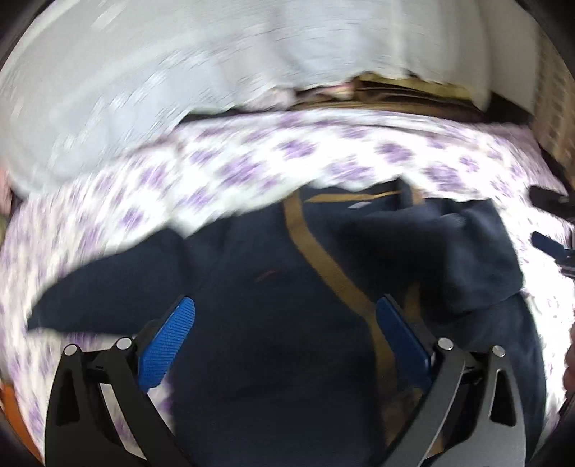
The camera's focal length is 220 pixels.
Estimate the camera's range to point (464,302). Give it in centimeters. Point (464,302) sits about 13.1 cm away.
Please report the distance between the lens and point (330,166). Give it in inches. 12.0 in.
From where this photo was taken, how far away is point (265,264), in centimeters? 19.7 cm.
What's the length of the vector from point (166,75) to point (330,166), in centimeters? Around 46.1 cm.
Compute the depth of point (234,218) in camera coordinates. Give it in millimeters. I'd say 238 mm.
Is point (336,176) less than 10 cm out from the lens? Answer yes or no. no
